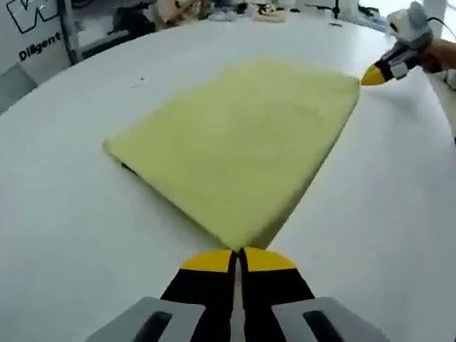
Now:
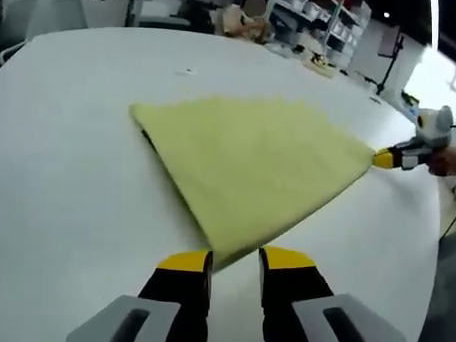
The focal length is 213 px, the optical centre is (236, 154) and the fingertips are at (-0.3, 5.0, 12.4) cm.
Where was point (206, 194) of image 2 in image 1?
[202, 198]
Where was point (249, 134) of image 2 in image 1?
[225, 116]
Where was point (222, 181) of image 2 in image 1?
[216, 178]
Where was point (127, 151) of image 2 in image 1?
[114, 188]
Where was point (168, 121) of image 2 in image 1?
[142, 142]
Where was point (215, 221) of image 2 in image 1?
[221, 220]
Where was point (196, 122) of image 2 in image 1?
[169, 129]
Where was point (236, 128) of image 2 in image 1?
[210, 116]
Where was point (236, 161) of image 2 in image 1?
[223, 151]
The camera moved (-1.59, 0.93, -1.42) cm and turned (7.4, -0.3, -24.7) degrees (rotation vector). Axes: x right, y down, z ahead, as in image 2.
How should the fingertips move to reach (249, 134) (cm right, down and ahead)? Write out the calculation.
Same point in image 1: (225, 116)
Lens distortion: small
Without the rotation = (225, 116) rotated by (-7.4, 0.3, 24.7) degrees = (237, 142)
Parallax in x = 237 - 249 = -12 px
Pixels from centre = 237 - 236 = 1 px
Depth = (focal length × move right - pixels from centre × move ahead) / parallax = (213 × (-1.59) - 1 × (-1.42)) / (-12) = (-338.67 - (-1.42)) / (-12) = -337.25 / (-12) = 28.1 cm
Right of the camera = (x - centre x) × depth / focal length = (249 - 236) × 28.1 / 213 = 1.7 cm
Down from the camera = (y - centre y) × depth / focal length = (134 - 154) × 28.1 / 213 = -2.6 cm
Offset = (right, down, depth) - fingertips = (1.7, -2.6, 28.1) - (-0.3, 5.0, 12.4) = (2.0, -7.6, 15.7) cm
Between the fingers? no
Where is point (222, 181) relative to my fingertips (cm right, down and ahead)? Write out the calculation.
Same point in image 1: (216, 178)
Lens distortion: small
Without the rotation = (216, 178) rotated by (-7.4, 0.3, 24.7) degrees = (202, 195)
Parallax in x = 202 - 222 = -20 px
Pixels from centre = 202 - 236 = -34 px
Depth = (focal length × move right - pixels from centre × move ahead) / parallax = (213 × (-1.59) - (-34) × (-1.42)) / (-20) = (-338.67 - 48.28) / (-20) = -386.95 / (-20) = 19.3 cm
Right of the camera = (x - centre x) × depth / focal length = (222 - 236) × 19.3 / 213 = -1.3 cm
Down from the camera = (y - centre y) × depth / focal length = (181 - 154) × 19.3 / 213 = 2.4 cm
Offset = (right, down, depth) - fingertips = (-1.3, 2.4, 19.3) - (-0.3, 5.0, 12.4) = (-1.0, -2.6, 6.9) cm
Between the fingers? no
